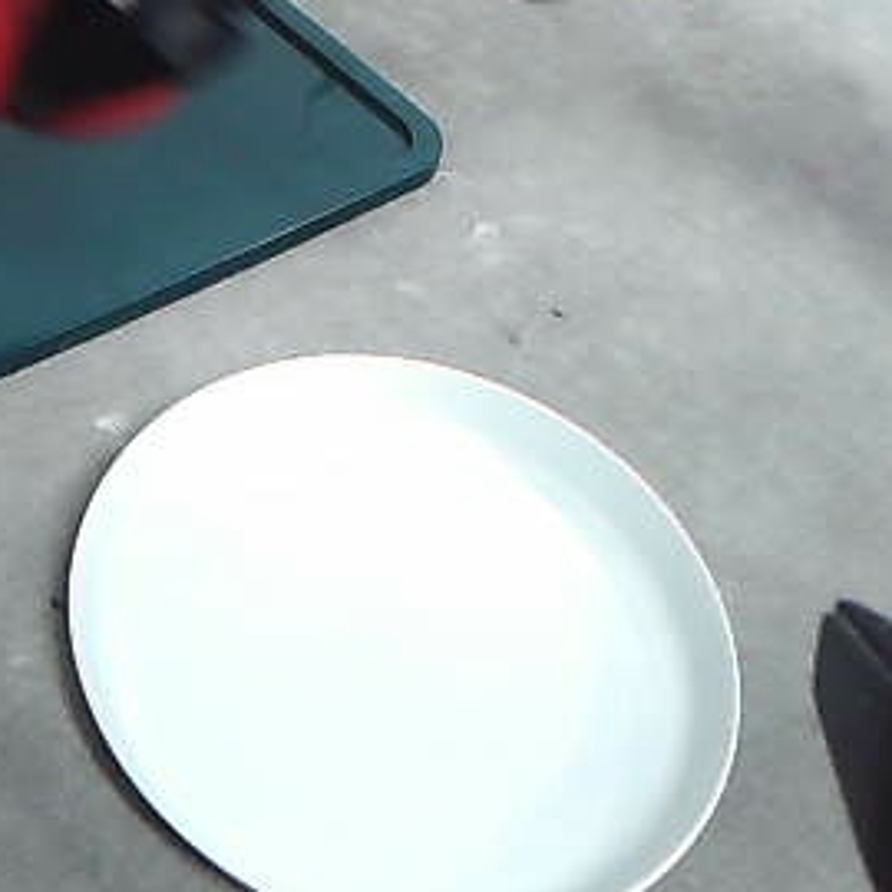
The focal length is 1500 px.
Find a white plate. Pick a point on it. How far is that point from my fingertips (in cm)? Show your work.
Where the fingertips would meet: pixel (281, 653), depth ≈ 12.3 cm
White plate: pixel (401, 645), depth ≈ 42.9 cm
Forward = object depth - fingertip depth = 42.9 - 12.3 = 30.6 cm
Right of the fingertips ≈ 3.7 cm
Down from the fingertips ≈ 7.1 cm
Distance = √(forward² + right² + down²) = √(30.6² + 3.7² + 7.1²) = 31.6 cm
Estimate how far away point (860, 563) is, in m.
0.483
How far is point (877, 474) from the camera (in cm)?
51.3
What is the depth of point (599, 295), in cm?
55.6
